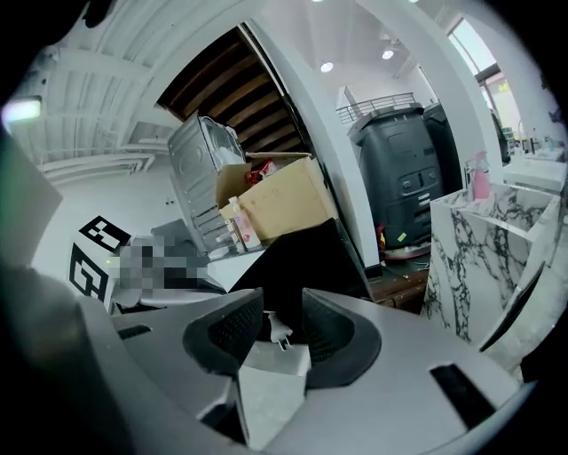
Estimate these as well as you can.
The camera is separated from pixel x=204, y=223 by 1090 mm.
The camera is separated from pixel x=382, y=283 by 711 mm.
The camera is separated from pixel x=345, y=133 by 610 mm.
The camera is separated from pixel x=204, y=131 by 860 mm.
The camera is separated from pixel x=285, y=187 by 546 mm.
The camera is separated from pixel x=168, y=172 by 2110 mm.
